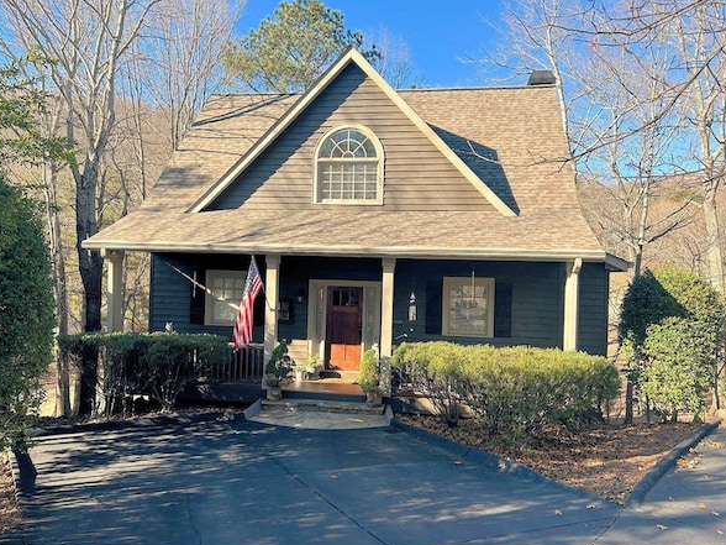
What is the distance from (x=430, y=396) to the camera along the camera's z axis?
8655mm

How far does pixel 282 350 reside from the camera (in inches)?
392

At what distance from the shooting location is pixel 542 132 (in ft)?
43.3

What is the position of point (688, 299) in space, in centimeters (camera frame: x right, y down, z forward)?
(547, 46, 931)

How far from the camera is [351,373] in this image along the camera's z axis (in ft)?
39.0

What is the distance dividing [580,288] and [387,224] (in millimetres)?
4387

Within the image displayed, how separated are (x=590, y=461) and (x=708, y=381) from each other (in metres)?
3.41

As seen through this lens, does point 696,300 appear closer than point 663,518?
No

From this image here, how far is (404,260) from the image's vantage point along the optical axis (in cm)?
1176

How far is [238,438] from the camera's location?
317 inches

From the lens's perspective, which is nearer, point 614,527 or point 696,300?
point 614,527

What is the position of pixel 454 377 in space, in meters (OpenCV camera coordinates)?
(1.29, 1.48, 7.75)

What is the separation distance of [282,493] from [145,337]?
4.95 m

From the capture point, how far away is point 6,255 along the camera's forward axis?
5348 millimetres

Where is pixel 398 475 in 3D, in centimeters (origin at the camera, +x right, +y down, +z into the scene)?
(41, 236, 640)

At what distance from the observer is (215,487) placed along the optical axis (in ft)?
19.2

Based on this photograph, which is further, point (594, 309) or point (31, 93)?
point (594, 309)

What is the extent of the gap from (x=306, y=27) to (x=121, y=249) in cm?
1693

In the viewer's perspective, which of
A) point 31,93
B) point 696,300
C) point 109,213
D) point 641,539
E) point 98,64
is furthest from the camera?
point 109,213

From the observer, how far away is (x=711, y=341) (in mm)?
9211

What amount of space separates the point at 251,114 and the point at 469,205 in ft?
23.7

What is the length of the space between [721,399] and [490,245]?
21.5 feet

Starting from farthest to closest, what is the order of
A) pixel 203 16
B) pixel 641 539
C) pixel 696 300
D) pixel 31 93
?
pixel 203 16, pixel 696 300, pixel 31 93, pixel 641 539
